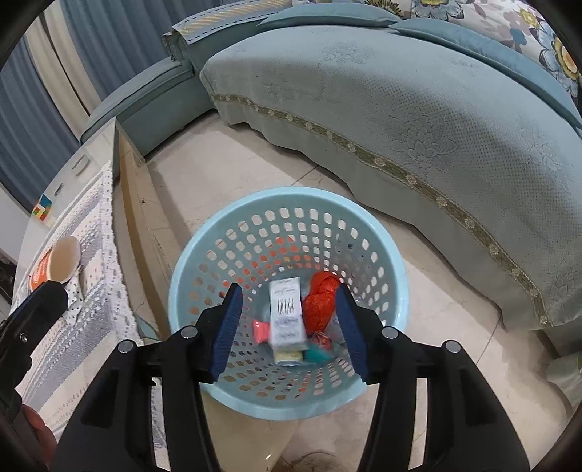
Input: Figure out whether the spot at pixel x=352, y=276 or the spot at pixel x=424, y=299 is nearer the camera.
Output: It looks like the spot at pixel x=352, y=276 is nearer.
Input: Measured from the camera, is the spot at pixel x=154, y=218 farther than the spot at pixel x=461, y=102?
Output: yes
Input: Estimate the camera's range to the spot at pixel x=197, y=98.
Output: Looks like 99.0 centimeters.
Input: depth of the spot at pixel x=139, y=185
Output: The camera is 56.1 centimeters from the spot at pixel x=139, y=185.
Input: So how far away from us is the spot at pixel x=161, y=110 in this picture?
Output: Roughly 90.4 centimeters.
Input: How far are the spot at pixel x=424, y=299 and the spot at pixel x=161, y=110 from each other?
Output: Around 137.1 centimeters.
